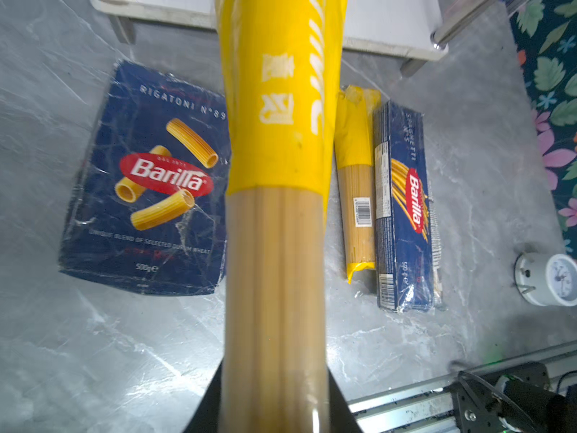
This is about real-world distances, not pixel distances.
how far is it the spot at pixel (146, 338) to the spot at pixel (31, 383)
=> Somewhere around 10.7 centimetres.
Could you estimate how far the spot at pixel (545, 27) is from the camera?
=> Looks like 60.0 centimetres.
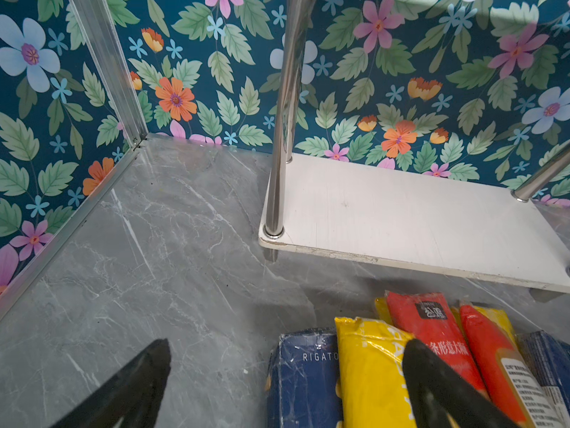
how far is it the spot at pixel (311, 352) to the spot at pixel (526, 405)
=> Somewhere around 20.3 centimetres.
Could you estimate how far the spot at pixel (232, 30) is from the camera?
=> Looks like 42.9 centimetres.
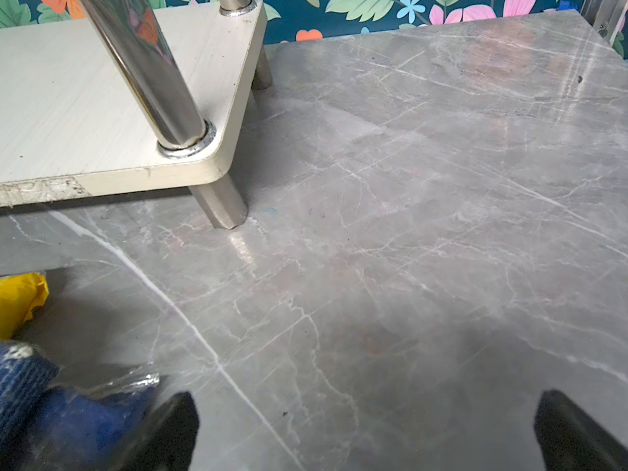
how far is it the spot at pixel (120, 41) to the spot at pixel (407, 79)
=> Somewhere around 23.5 centimetres.
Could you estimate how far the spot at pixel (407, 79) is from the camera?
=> Looks like 30.5 centimetres.
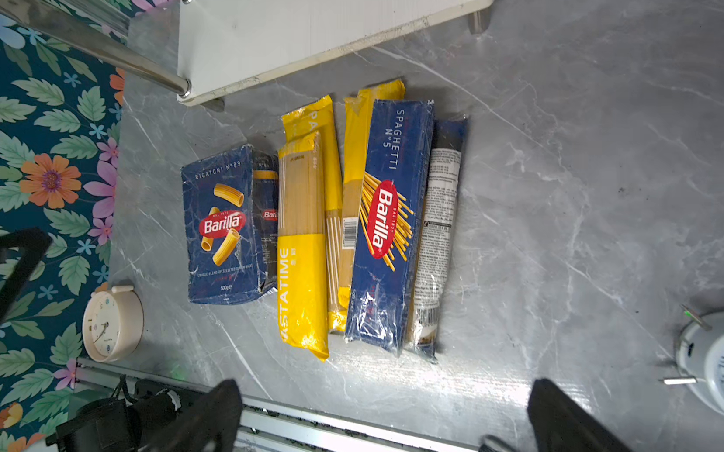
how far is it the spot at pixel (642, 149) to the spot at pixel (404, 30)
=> Somewhere around 28.7 centimetres.
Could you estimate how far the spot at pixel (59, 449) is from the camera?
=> Looks like 39.4 centimetres.
